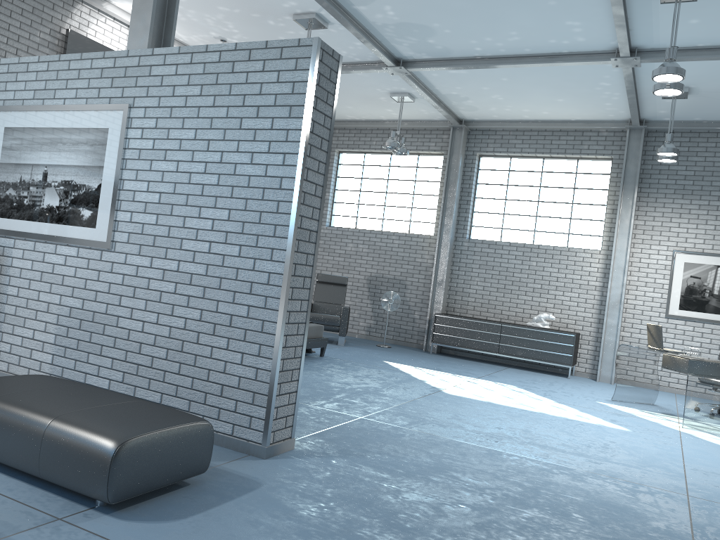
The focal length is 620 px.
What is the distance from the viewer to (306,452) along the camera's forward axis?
3.89m

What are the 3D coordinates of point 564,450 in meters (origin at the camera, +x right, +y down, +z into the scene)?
(1.57, 1.39, 4.80)

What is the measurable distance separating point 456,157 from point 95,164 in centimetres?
730

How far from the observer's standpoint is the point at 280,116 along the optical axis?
12.3ft

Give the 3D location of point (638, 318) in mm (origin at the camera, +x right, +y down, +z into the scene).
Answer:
(4228, 743, 9479)

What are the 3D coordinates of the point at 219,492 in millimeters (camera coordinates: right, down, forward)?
(-683, 1084, 3038)

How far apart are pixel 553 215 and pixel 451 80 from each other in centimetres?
307

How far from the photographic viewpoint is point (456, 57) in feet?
25.6

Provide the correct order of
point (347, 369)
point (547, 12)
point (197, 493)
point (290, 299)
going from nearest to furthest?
1. point (197, 493)
2. point (290, 299)
3. point (547, 12)
4. point (347, 369)

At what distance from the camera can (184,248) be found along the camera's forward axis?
13.2 feet

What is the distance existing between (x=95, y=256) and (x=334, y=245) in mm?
7641

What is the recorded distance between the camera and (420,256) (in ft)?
36.4

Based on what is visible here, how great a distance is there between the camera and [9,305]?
4744 mm

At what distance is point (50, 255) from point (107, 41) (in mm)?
4221

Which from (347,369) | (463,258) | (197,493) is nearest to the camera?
(197,493)

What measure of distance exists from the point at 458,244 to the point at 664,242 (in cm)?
321

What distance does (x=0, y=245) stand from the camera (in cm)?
484

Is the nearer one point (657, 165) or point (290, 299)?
point (290, 299)

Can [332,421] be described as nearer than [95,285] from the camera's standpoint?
No

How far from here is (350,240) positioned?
11.7 m

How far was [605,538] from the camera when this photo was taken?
3.07 m

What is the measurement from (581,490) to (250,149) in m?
2.91

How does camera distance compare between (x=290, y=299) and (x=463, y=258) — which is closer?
(x=290, y=299)
